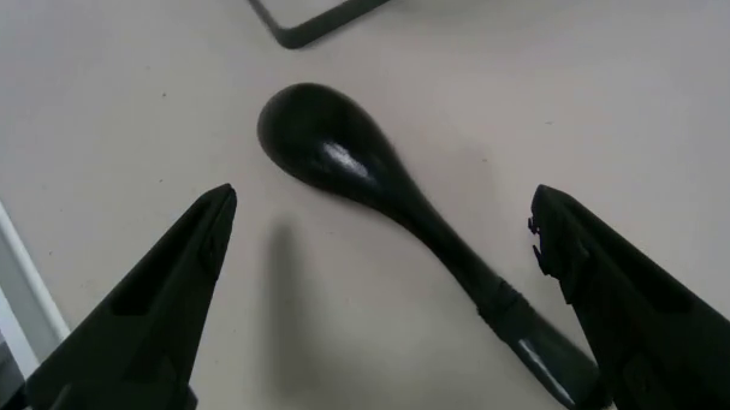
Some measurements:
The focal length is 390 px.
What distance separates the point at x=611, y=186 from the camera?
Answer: Approximately 173 millimetres
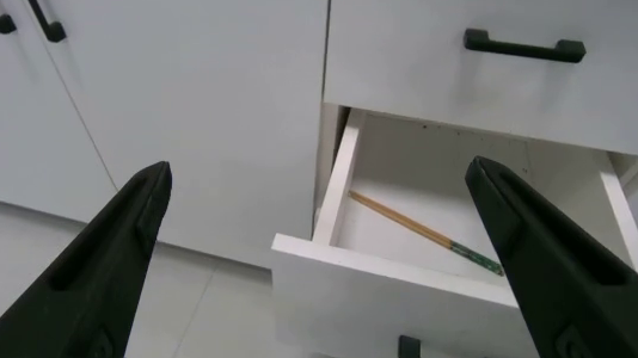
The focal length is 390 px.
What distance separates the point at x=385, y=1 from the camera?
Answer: Approximately 395 millimetres
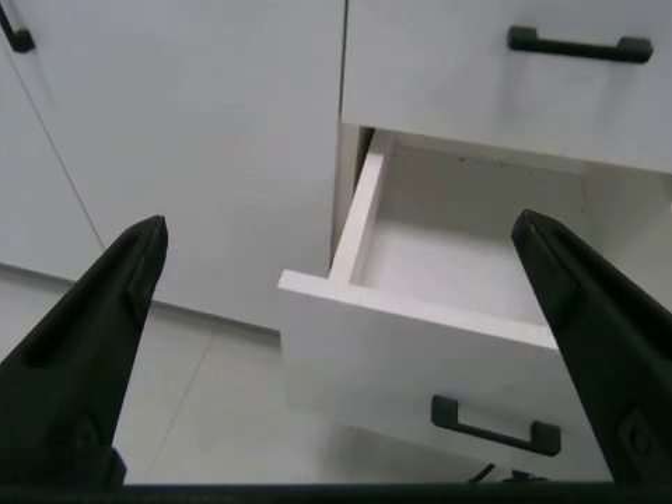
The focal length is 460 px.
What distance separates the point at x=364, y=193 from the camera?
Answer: Approximately 465 millimetres
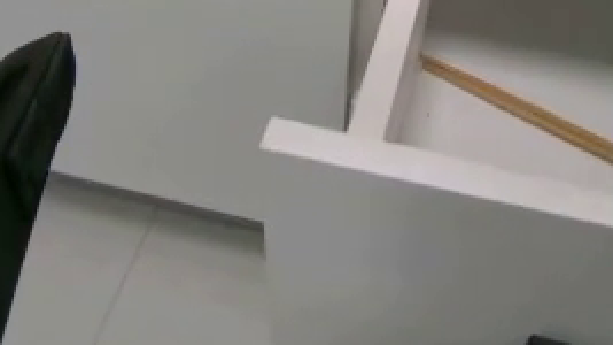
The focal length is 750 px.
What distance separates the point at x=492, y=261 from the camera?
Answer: Approximately 339 millimetres
